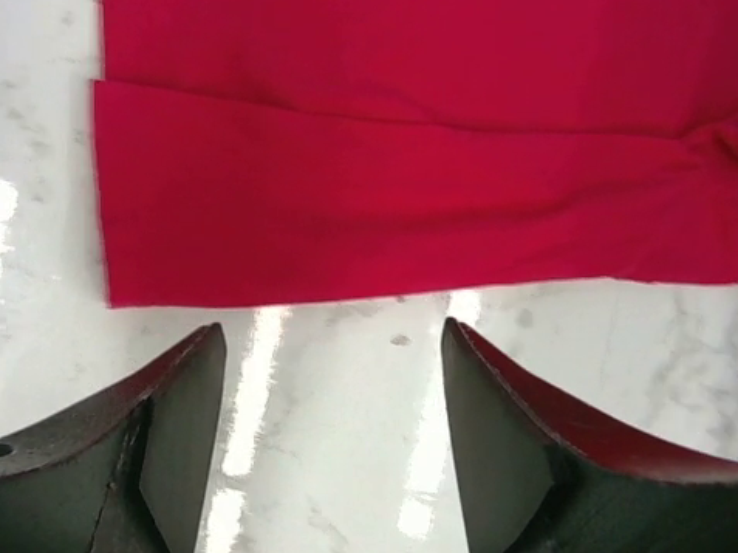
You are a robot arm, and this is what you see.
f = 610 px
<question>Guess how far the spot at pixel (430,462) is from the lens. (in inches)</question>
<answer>It's 15.1 in away.</answer>
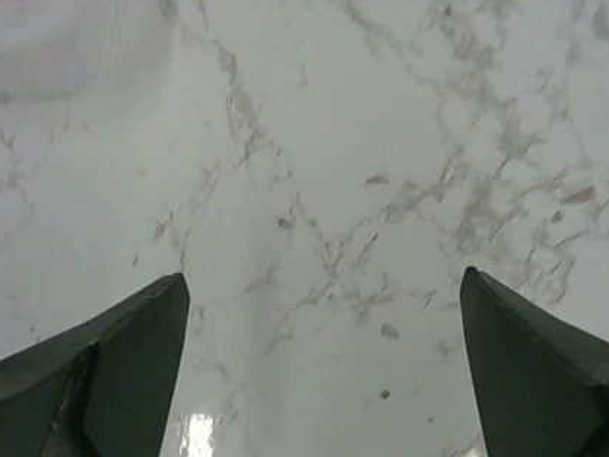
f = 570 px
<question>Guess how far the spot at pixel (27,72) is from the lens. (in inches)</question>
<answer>It's 14.3 in away.</answer>
